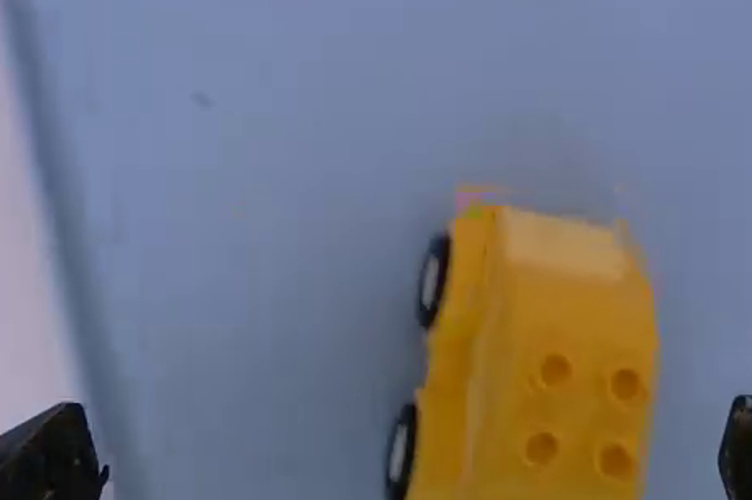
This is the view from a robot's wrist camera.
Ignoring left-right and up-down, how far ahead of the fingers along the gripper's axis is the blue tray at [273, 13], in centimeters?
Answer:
13.7
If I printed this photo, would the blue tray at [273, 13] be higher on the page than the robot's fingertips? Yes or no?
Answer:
yes
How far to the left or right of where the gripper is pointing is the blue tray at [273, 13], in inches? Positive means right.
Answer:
-1.7
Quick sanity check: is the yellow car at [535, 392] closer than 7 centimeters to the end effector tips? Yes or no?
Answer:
yes
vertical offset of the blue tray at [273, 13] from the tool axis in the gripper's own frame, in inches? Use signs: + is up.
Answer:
1.5
